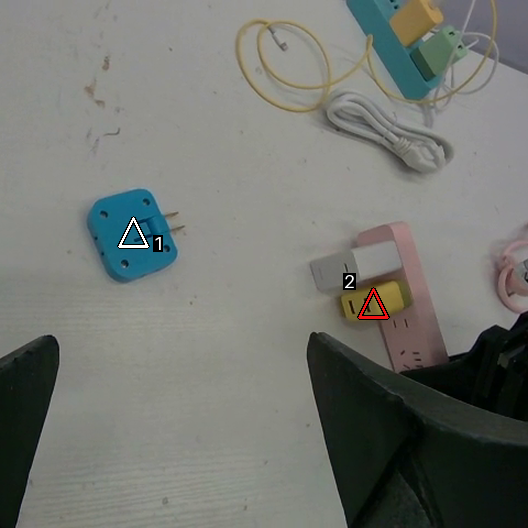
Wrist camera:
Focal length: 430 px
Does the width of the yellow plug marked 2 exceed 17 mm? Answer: yes
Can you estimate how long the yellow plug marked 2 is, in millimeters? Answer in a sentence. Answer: I'd say 62 mm.
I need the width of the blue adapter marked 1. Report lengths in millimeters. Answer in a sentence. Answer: I'd put it at 58 mm.
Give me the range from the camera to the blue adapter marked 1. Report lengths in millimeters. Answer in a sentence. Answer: I'd estimate 320 mm.
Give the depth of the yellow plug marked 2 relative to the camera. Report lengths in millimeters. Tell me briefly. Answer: About 364 mm.
